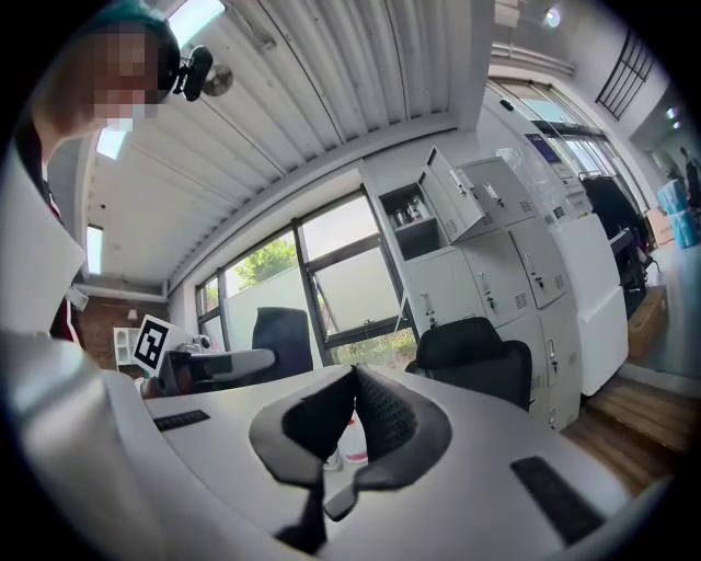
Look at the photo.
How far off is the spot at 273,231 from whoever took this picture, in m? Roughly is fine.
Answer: 2.1
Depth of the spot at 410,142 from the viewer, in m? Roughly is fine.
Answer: 1.4
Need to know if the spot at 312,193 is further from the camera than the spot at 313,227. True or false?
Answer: False
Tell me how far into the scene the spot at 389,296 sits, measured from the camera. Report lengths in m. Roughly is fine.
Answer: 1.6
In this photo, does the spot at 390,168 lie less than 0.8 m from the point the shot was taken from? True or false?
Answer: False
